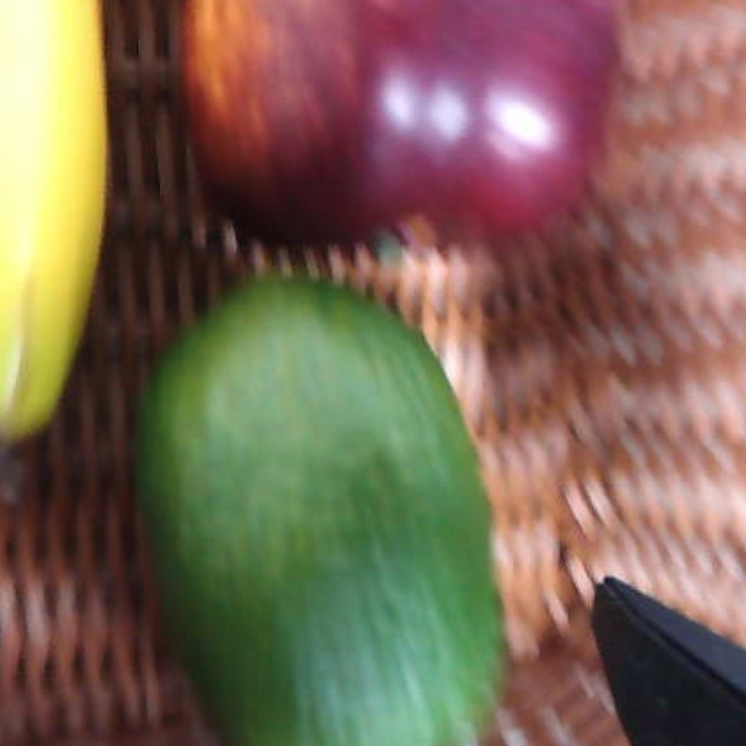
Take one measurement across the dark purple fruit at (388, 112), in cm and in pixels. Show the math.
Physical size: about 5.8 cm
Edge pixels: (190, 112), (606, 112)
Size in the image = 606 - 190 = 416 px
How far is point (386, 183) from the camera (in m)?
0.106
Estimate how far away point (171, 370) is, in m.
0.117
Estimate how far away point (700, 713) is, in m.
0.094
